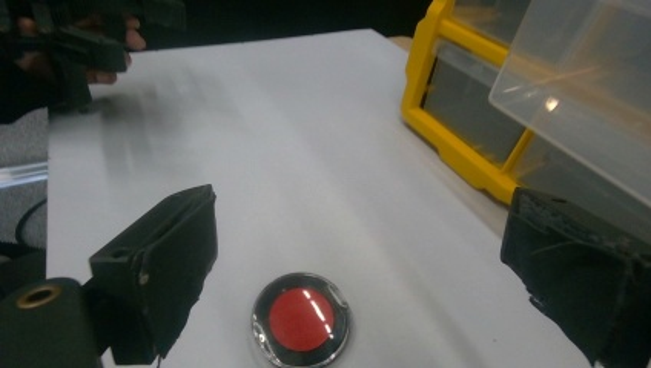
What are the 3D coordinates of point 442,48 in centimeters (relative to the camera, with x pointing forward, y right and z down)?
(31.3, 11.1, -12.8)

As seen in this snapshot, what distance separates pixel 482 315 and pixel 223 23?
0.54 metres

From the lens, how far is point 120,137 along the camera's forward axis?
0.33m

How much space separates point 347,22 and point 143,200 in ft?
1.67

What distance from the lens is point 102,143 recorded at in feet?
1.05

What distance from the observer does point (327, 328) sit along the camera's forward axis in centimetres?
20.4

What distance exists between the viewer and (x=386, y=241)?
0.875 feet

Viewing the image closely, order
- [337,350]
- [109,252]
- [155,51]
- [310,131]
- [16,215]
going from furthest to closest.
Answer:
[16,215] > [155,51] > [310,131] > [337,350] > [109,252]

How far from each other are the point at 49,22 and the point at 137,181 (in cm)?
13.0

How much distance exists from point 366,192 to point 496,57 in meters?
0.15

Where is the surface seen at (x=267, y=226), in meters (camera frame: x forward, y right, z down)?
(0.267, -0.046, 0.034)

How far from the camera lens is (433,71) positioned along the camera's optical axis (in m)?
0.34

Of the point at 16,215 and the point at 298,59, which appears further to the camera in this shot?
the point at 16,215

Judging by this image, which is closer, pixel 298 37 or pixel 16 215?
pixel 298 37

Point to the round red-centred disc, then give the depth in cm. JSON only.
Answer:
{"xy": [300, 319], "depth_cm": 20.7}

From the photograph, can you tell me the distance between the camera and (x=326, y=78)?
0.46 m

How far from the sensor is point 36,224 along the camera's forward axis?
98.3 cm

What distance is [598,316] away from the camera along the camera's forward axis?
62mm
